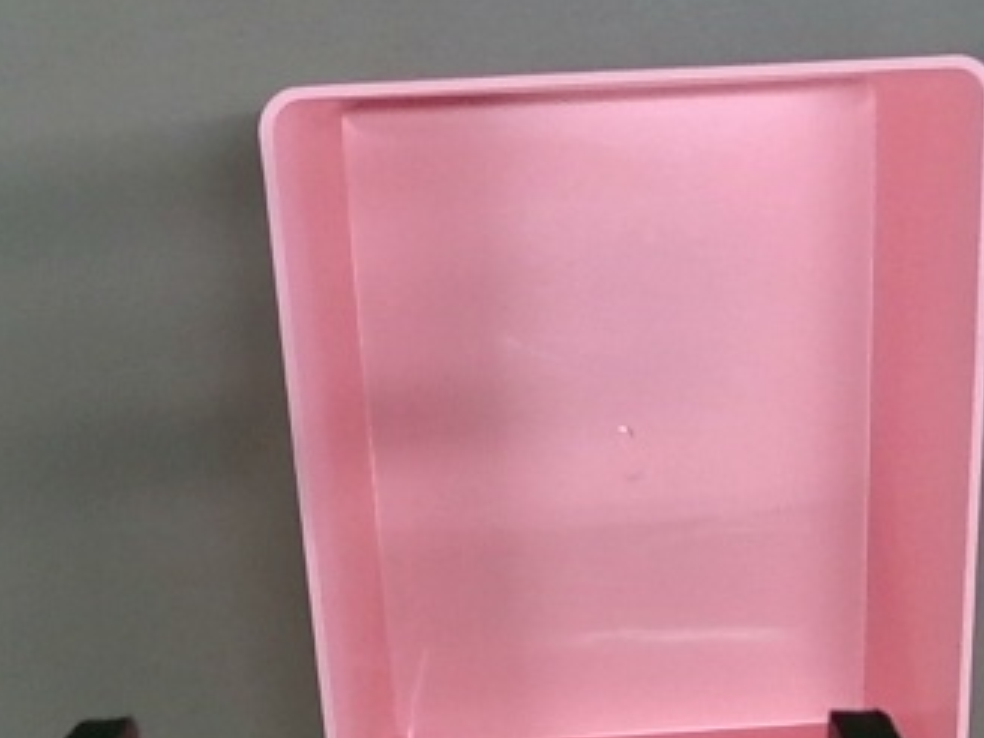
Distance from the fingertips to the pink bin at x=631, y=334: 33.8 centimeters.
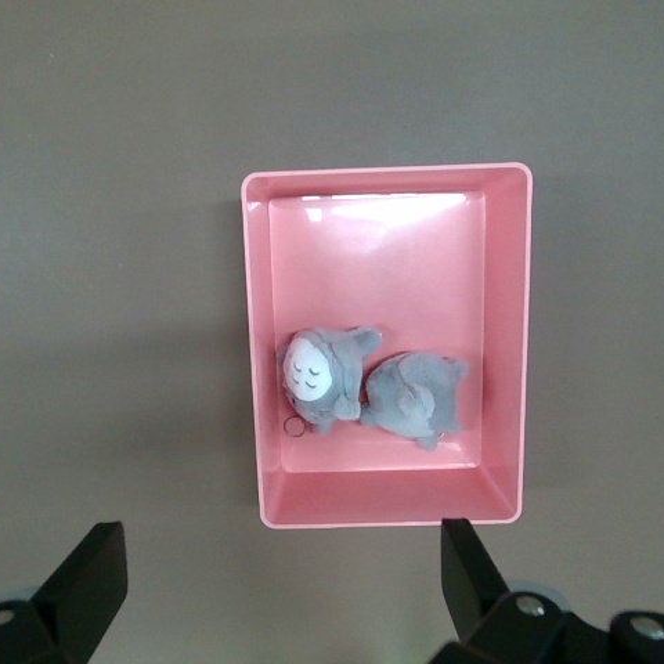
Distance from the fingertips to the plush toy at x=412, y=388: 34.5 centimeters.
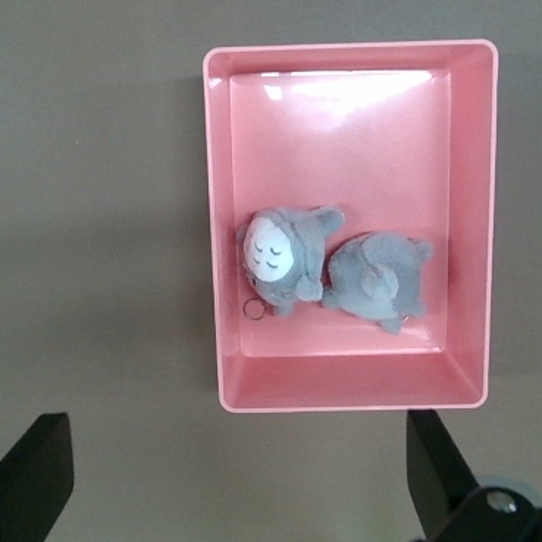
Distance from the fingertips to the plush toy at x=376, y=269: 36.4 centimeters.
